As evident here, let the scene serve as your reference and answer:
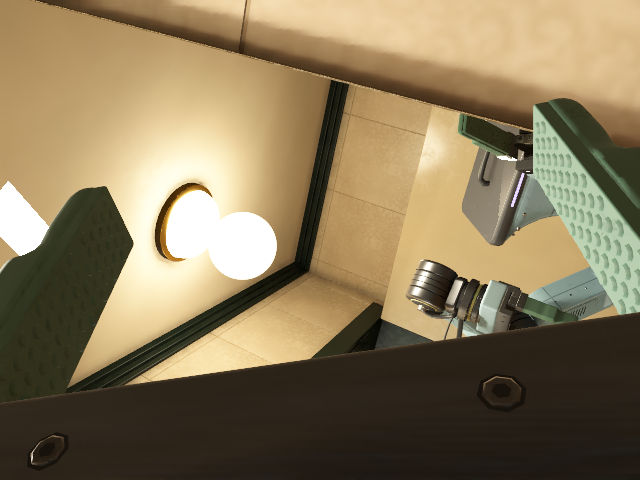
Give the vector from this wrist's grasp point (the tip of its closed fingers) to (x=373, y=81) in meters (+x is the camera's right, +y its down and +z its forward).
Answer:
(0.033, -0.080, 0.196)

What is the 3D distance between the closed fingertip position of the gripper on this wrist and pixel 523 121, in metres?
0.204

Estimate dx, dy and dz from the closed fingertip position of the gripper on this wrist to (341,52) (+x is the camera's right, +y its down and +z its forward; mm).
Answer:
(14, -99, 200)

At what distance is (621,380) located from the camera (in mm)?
57

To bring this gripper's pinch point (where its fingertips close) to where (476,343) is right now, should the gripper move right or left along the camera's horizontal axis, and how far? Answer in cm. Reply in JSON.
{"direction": "right", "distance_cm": 1.8}

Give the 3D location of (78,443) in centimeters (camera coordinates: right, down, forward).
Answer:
(-2.7, 2.3, 6.5)

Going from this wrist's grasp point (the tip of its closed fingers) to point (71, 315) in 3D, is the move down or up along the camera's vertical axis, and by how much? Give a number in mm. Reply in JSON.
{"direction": "down", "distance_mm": 33}

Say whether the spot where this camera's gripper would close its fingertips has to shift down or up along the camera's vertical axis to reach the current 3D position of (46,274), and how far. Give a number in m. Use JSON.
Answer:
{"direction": "down", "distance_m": 0.024}

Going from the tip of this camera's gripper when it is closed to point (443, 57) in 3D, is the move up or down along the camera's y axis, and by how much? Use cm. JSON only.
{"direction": "up", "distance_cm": 8.8}

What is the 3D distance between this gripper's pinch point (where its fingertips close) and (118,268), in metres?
0.058

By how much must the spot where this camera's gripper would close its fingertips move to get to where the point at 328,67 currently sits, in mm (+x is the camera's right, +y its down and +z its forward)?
(6, -92, 207)

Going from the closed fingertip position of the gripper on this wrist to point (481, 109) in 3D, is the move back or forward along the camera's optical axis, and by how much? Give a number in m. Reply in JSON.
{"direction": "forward", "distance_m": 0.171}

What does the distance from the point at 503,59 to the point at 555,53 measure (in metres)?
0.026

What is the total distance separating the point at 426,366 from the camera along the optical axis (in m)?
0.063

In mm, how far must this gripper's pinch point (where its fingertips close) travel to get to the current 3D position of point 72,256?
63

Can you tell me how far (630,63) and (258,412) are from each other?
11.63 inches

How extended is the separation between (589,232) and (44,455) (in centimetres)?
10.1

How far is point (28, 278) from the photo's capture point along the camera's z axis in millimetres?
120

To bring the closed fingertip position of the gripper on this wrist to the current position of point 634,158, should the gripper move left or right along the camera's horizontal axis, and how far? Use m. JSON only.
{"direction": "right", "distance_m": 0.061}

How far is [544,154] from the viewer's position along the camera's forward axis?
137mm
